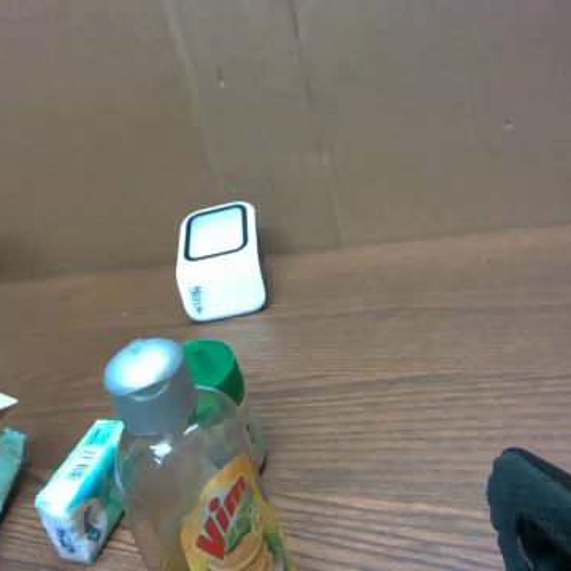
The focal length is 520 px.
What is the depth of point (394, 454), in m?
0.327
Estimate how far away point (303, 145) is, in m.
0.593
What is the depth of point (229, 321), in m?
0.545
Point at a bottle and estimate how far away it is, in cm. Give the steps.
Location: (205, 525)
Endpoints: (120, 489), (247, 444)
Apparent size = sqrt((247 - 120)^2 + (489 - 444)^2) = 135 px
Real size: about 5.3 cm
Depth = focal length * real size / apparent size = 520 * 5.3 / 135 = 20.4 cm
